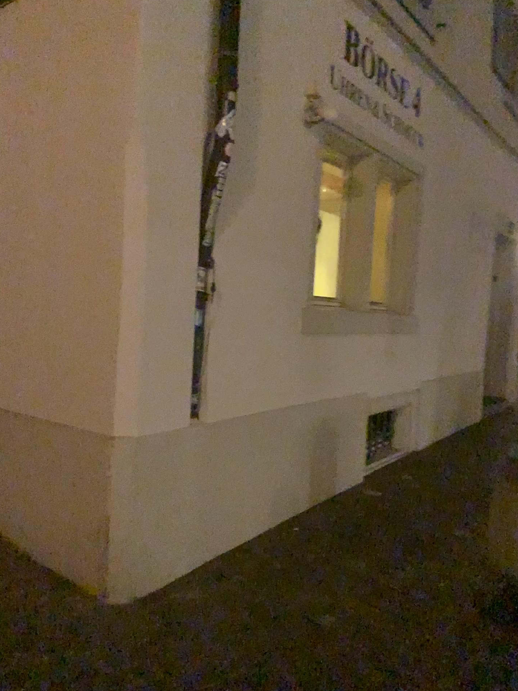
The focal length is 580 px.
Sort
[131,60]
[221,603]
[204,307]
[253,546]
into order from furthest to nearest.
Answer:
[253,546], [204,307], [221,603], [131,60]

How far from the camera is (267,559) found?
3.20 meters

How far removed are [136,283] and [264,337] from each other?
104cm

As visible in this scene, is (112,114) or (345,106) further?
(345,106)

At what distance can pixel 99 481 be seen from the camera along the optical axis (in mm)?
2683

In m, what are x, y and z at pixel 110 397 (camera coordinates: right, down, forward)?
(-0.68, 0.24, 2.64)

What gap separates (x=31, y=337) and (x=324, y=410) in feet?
6.72

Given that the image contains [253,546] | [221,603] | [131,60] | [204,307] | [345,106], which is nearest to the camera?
[131,60]

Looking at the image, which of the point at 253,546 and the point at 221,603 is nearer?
the point at 221,603

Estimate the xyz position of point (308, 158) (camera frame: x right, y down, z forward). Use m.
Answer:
(0.31, -1.20, 3.69)

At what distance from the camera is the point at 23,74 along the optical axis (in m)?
3.04

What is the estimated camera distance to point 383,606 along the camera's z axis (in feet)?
9.24

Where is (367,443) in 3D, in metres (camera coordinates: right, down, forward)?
(0.90, 0.81, 4.81)

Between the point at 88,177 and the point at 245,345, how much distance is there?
48.3 inches

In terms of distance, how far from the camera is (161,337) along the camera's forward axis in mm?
2735

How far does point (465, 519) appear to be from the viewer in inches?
158

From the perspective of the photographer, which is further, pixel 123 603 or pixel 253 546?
pixel 253 546

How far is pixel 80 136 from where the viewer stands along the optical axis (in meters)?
2.76

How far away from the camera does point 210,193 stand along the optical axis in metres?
2.94

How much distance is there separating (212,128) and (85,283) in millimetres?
996

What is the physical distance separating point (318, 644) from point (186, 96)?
2541 mm

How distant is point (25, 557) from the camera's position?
2980 mm

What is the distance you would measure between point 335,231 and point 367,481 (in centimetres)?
203
